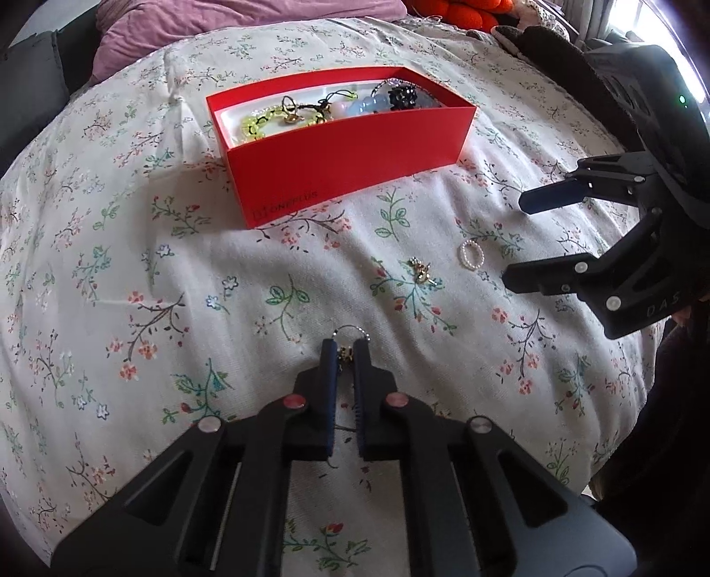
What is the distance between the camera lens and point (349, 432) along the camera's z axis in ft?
0.35

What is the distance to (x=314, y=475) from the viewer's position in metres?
0.10

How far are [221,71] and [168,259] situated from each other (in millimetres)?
279

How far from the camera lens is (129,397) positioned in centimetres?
9.7

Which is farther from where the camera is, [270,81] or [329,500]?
[270,81]

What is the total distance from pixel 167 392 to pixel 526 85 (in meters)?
0.62

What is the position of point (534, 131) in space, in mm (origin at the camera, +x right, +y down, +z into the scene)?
(251, -193, 252)

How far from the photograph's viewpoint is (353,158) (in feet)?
0.49

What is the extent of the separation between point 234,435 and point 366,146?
0.504ft

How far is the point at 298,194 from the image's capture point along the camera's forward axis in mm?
151

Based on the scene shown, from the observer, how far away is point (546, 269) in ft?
0.35

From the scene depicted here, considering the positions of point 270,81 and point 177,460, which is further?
point 270,81

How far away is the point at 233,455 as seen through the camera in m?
0.06

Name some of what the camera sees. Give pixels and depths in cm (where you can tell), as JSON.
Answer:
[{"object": "red box", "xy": [346, 147], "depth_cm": 13.9}, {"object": "small hoop earring", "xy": [350, 331]}, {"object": "gold charm", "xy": [420, 270], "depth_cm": 15.1}, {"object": "floral bedspread", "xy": [177, 275], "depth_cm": 13.1}]

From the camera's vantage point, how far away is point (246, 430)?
0.232 feet

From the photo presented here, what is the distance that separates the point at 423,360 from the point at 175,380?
4.79 inches

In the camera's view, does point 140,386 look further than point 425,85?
No

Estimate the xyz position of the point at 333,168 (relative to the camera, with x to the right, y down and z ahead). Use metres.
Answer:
(-0.006, -0.063, 0.148)
